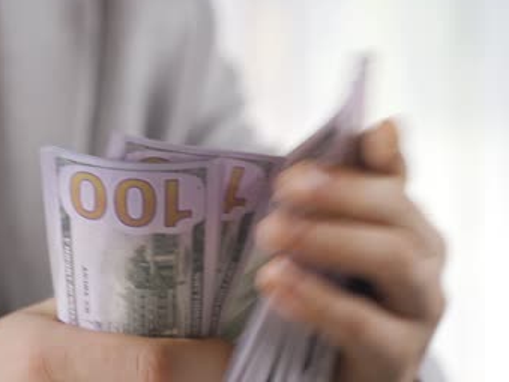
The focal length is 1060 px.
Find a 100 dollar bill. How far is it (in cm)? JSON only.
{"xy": [230, 200], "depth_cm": 43.8}
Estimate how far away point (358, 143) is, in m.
0.429
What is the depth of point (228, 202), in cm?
43.8
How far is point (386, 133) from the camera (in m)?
0.421
